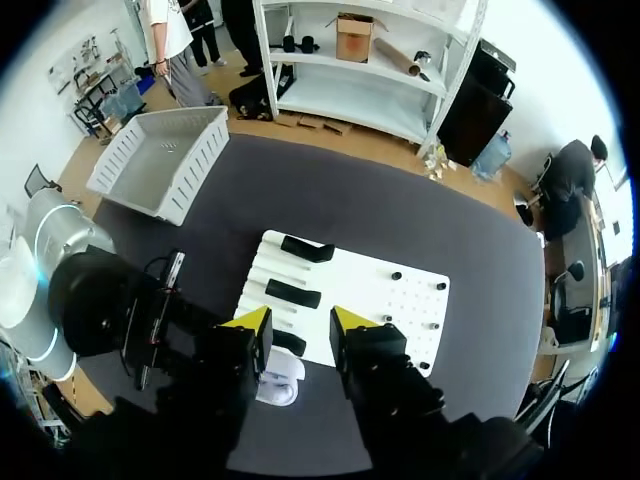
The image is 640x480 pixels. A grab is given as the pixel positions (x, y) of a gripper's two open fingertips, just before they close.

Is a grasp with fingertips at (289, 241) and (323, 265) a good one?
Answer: No

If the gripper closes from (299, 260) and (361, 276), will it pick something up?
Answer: No

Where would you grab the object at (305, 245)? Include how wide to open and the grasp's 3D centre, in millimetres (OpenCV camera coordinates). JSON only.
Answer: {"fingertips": [[302, 267], [311, 239]], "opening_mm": 42, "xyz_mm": [0, 27, 286]}

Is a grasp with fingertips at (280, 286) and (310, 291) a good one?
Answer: No

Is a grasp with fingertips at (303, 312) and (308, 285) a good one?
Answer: Yes

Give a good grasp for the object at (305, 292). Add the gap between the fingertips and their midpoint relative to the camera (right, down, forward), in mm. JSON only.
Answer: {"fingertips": [[288, 310], [298, 280]], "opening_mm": 42, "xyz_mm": [-18, 80, 265]}

